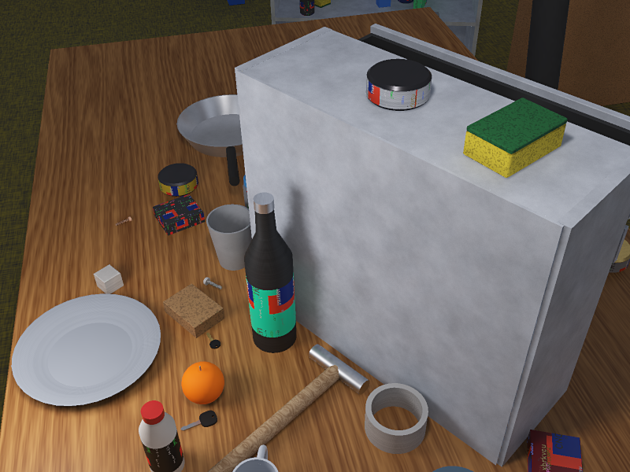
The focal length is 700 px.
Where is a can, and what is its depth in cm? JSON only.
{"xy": [178, 179], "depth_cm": 150.5}
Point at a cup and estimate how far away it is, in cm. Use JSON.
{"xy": [230, 242], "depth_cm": 127.7}
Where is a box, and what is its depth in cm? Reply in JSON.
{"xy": [179, 214], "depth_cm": 142.6}
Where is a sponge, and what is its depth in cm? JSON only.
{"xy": [514, 137], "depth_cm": 77.8}
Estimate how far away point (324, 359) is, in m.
1.136
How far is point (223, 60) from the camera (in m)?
2.005
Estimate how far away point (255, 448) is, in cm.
102.0
